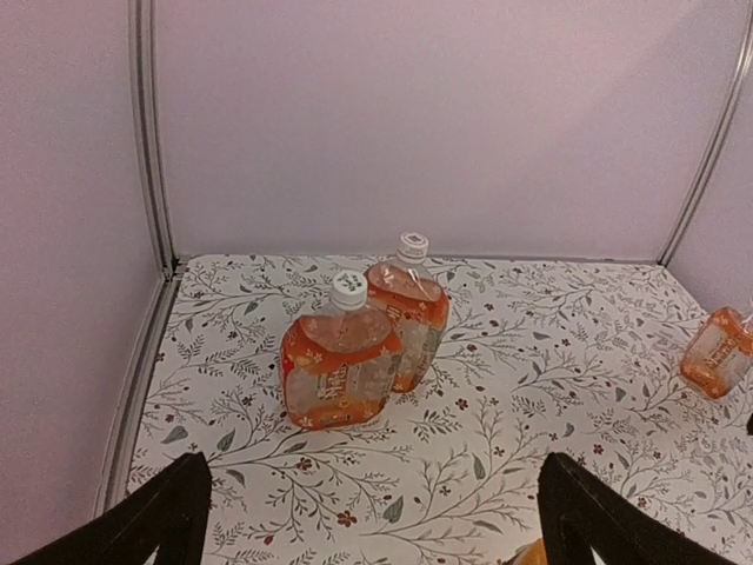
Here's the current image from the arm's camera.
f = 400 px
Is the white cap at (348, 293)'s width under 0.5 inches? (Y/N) N
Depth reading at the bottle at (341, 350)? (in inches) 13.7 inches
